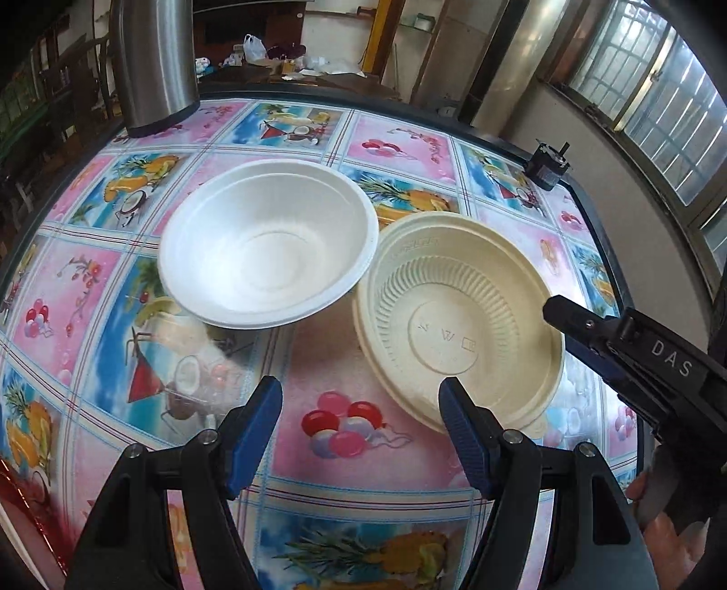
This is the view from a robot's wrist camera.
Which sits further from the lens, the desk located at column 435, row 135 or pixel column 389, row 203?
The desk located at column 435, row 135 is the more distant one.

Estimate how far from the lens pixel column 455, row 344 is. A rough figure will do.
Somewhere near 19 cm.

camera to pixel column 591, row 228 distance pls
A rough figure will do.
33 cm from the camera.

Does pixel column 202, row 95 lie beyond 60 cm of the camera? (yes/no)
no

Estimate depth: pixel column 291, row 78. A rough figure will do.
It's 124 cm away.

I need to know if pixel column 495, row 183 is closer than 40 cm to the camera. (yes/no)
yes

